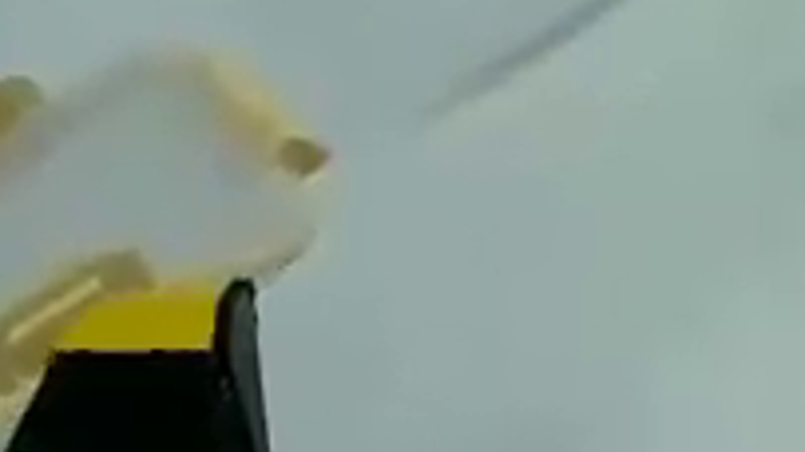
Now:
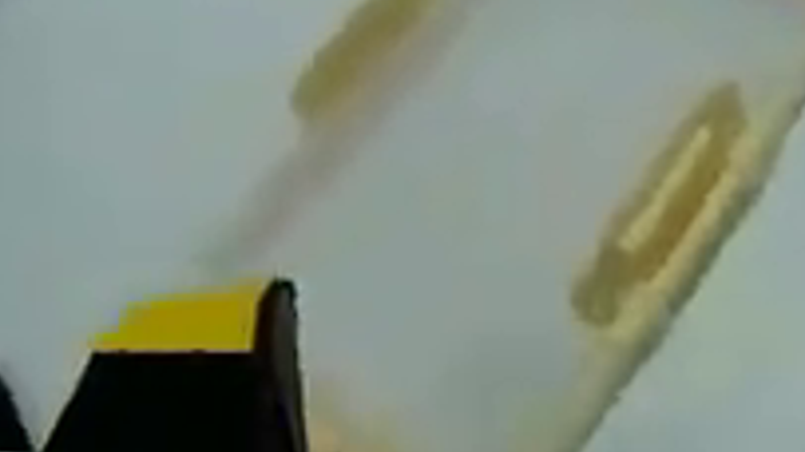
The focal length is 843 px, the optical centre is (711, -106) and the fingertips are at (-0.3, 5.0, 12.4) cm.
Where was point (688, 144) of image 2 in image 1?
[75, 287]
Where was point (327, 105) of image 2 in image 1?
out of view
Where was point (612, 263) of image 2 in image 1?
out of view
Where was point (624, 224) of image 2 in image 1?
[6, 319]
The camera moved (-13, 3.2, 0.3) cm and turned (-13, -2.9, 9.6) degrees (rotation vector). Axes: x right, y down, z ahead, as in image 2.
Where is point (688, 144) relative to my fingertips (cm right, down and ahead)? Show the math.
Match in image 1: (75, 287)
Lens distortion: too large to triangulate
Depth by eye ≈ 17.2 cm
Right of the camera ≈ -0.5 cm
Down from the camera ≈ 5.3 cm
Offset = (right, down, depth) - fingertips = (-0.5, 5.3, 17.2) - (-0.3, 5.0, 12.4) = (-0.2, 0.3, 4.8) cm
Between the fingers? no
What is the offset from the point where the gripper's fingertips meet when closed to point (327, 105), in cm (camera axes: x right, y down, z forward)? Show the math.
Match in image 1: out of view, so can't triangulate
Depth by eye ≈ 20.2 cm
Right of the camera ≈ -10.2 cm
Down from the camera ≈ 5.6 cm
Offset = (right, down, depth) - fingertips = (-10.2, 5.6, 20.2) - (-0.3, 5.0, 12.4) = (-9.9, 0.6, 7.8) cm
Between the fingers? no
